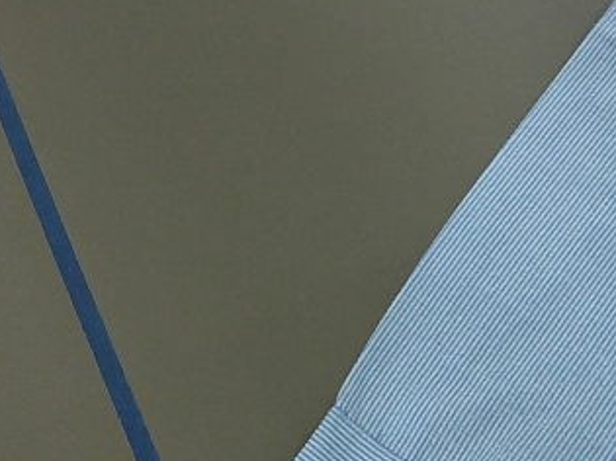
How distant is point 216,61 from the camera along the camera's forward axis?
49.5 cm

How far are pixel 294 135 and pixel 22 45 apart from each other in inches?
6.15

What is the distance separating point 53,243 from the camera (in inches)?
18.68

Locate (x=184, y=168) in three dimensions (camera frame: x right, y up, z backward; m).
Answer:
(-0.063, 0.032, -0.479)

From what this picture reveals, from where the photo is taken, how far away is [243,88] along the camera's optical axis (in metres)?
0.49

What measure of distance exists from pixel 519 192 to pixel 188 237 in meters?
0.17

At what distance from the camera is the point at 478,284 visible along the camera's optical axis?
44.3cm

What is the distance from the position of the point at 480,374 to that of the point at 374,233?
88 millimetres

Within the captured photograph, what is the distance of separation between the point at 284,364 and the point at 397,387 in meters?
0.06

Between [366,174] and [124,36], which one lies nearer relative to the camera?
[366,174]

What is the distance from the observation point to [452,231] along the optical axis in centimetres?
45.2

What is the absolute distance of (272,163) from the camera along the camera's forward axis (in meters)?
0.47

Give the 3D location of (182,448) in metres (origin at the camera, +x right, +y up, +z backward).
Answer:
(-0.059, -0.103, -0.437)

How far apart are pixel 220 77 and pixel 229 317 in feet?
0.43

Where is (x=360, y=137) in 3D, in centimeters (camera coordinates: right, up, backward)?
(2.8, 4.8, -47.4)

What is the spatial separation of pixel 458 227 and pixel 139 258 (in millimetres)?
160

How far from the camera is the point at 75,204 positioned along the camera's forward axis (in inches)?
18.88

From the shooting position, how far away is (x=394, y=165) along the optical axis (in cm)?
46.7

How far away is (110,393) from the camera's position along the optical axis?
44.8 cm

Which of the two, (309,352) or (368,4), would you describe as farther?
(368,4)

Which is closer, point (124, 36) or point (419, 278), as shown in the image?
point (419, 278)
